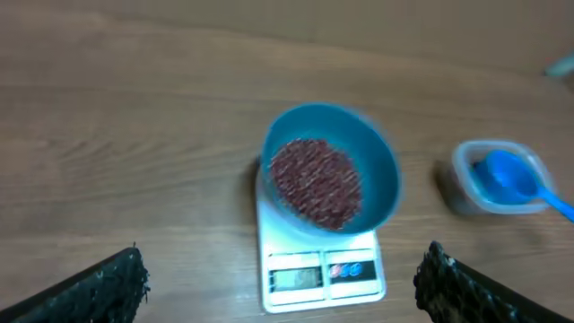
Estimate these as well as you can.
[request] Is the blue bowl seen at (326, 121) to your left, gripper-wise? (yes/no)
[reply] no
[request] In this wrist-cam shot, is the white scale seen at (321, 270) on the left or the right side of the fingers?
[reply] right
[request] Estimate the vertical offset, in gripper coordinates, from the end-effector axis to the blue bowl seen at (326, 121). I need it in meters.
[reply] down by 0.050 m
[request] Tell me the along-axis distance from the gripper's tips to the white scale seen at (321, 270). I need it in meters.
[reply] 0.185 m
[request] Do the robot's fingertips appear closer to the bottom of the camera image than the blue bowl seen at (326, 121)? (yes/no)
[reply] yes
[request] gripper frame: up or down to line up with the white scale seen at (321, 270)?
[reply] down
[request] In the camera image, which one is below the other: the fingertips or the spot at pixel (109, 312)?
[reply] the spot at pixel (109, 312)
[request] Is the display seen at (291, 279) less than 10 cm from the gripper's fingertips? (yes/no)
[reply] no
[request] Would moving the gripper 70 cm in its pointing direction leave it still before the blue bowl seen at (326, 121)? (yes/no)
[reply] no
